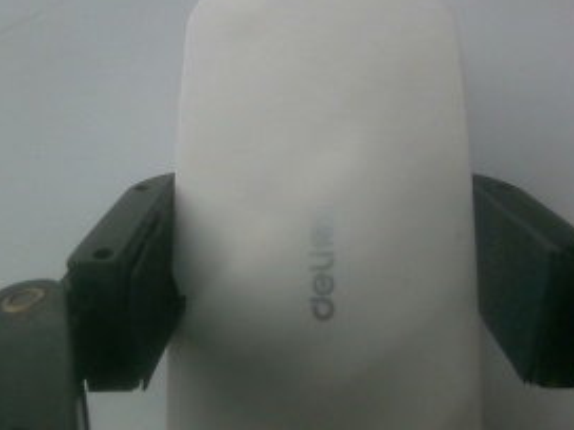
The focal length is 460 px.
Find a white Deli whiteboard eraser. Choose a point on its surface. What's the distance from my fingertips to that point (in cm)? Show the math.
Where the fingertips would meet: pixel (313, 207), depth ≈ 11.4 cm
White Deli whiteboard eraser: pixel (326, 340), depth ≈ 8.6 cm
Ahead = object depth - fingertip depth = 8.6 - 11.4 = -2.8 cm
Right of the fingertips ≈ 0.0 cm
Down from the fingertips ≈ 2.3 cm
Total distance = sqrt(ahead^2 + right^2 + down^2) = sqrt((-2.8)^2 + 0.0^2 + 2.3^2) = 3.6 cm
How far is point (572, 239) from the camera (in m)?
0.070
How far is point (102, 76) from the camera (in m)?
0.130
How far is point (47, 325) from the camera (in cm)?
6.0
